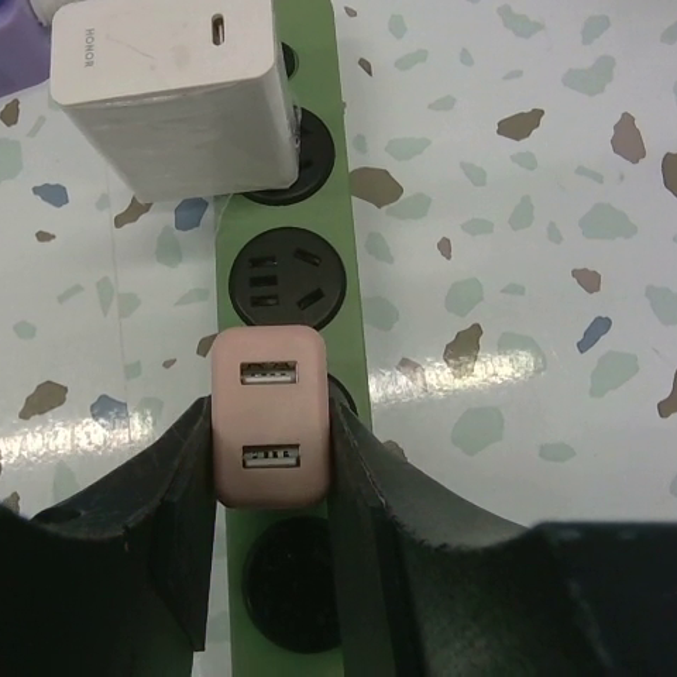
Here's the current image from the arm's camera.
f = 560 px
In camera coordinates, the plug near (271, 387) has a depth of 5 in.
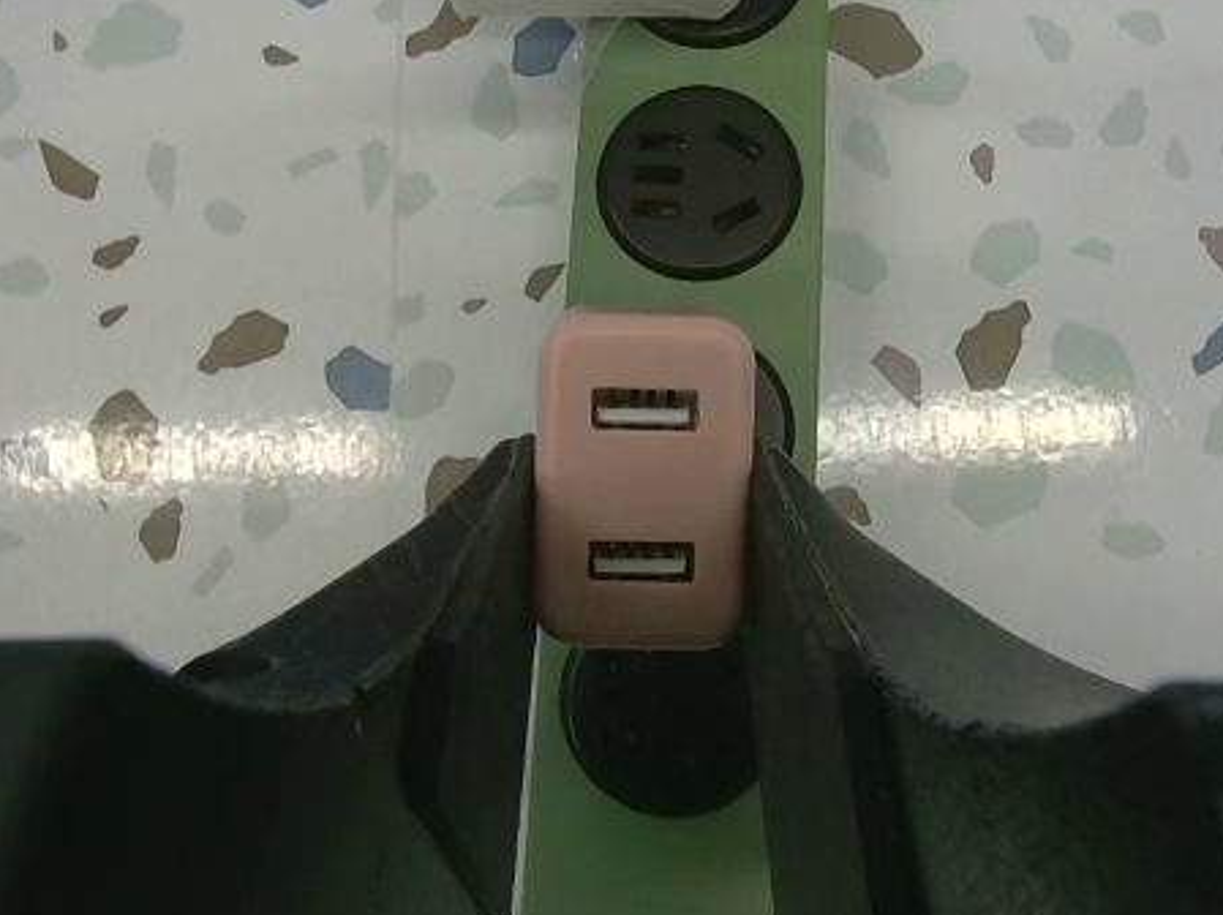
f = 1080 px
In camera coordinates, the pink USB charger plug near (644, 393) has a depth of 5 in.
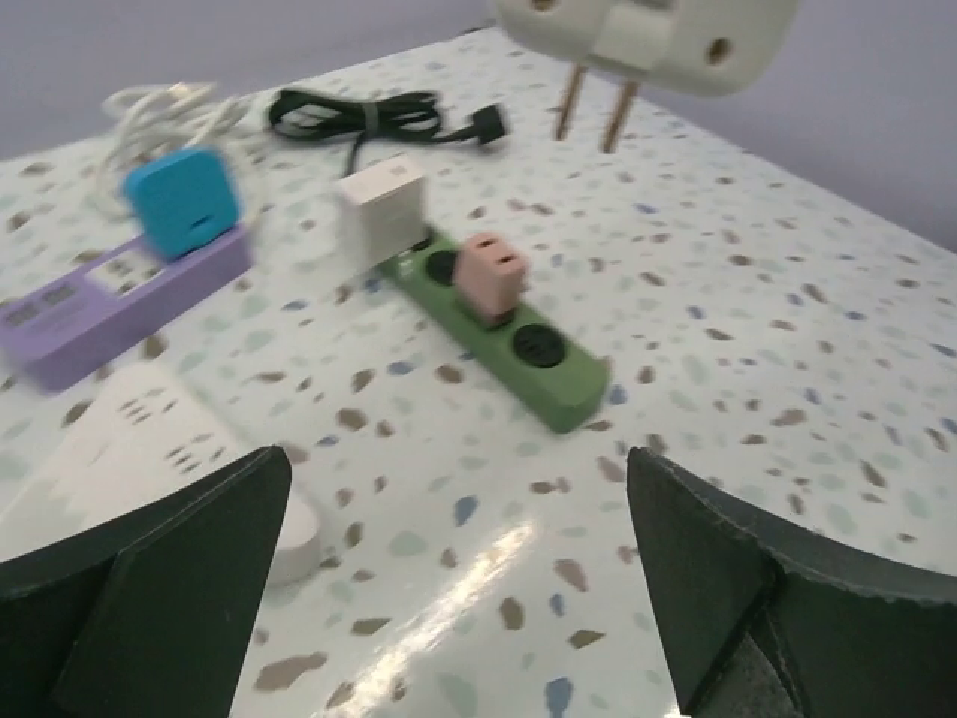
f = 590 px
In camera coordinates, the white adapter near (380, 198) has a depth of 14 in.
